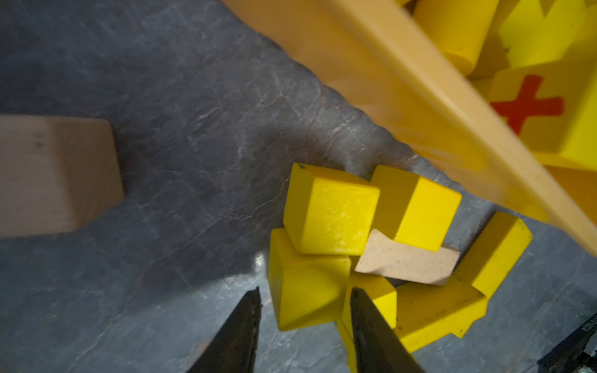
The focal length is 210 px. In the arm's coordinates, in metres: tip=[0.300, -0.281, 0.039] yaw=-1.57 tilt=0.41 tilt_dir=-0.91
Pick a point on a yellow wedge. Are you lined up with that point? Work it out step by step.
Yellow wedge: pixel (303, 300)
Spot straight below the gripper: (301, 302)
Gap right in the image ≈ -0.002 m
Gap up in the image ≈ 0.008 m
Image right, in the arm's axes = (cos(yaw), sin(yaw)) = (cos(-1.57), sin(-1.57)) = (0.001, -1.000)
Image up, in the arm's axes = (-sin(yaw), cos(yaw)) = (1.000, 0.001)
Move = gap right × image right + gap up × image up = -0.002 × (0.001, -1.000) + 0.008 × (1.000, 0.001) = (0.008, 0.002) m
Goal = tip + move = (0.300, -0.281) + (0.008, 0.002) = (0.308, -0.279) m
Length of the move = √(0.008² + 0.002²) = 0.008 m
Lined up (within 0.02 m)? 0.008 < 0.02, so yes
